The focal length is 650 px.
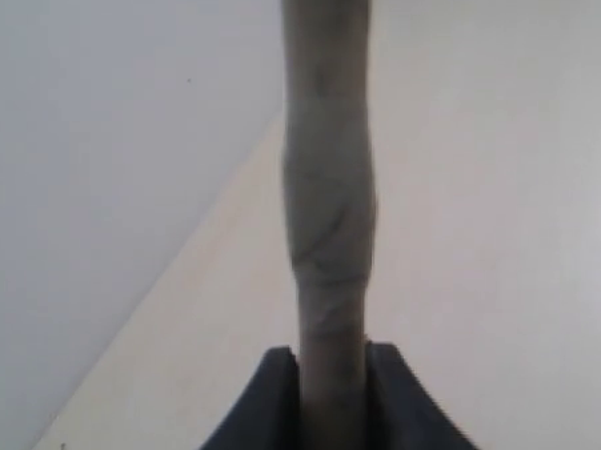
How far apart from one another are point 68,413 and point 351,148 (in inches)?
12.44

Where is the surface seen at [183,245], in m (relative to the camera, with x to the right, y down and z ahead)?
(-0.079, 0.014, 0.447)

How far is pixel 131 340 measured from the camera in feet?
1.259

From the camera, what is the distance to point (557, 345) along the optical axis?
0.811 ft

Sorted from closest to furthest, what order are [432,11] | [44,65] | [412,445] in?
[412,445] → [44,65] → [432,11]

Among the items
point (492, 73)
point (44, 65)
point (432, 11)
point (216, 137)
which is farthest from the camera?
point (432, 11)

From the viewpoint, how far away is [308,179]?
0.087m

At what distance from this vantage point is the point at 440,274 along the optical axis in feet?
1.008

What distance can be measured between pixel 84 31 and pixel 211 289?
167 millimetres

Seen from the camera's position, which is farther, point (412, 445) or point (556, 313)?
point (556, 313)

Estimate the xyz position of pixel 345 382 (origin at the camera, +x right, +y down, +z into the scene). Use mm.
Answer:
(7, 23, 97)

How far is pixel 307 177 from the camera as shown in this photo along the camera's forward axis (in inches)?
3.41

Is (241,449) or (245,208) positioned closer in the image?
(241,449)

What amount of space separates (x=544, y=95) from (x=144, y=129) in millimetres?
249

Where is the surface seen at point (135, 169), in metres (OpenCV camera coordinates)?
(-0.104, -0.035, 0.417)

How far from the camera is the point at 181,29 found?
456mm

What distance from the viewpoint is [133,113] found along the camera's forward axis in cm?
41.7

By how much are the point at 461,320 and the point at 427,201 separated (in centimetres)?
9.5

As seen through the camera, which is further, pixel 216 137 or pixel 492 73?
pixel 216 137

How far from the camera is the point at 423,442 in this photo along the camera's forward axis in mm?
82

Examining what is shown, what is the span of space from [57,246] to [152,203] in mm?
76

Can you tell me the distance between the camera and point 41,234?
0.359 meters

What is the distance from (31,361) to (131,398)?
0.193 ft
